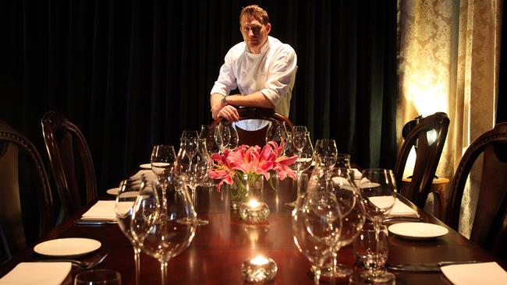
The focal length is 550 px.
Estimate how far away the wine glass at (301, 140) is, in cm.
209.4
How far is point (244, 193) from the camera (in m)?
1.523
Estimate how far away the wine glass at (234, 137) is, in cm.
233.2
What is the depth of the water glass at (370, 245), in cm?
109.1
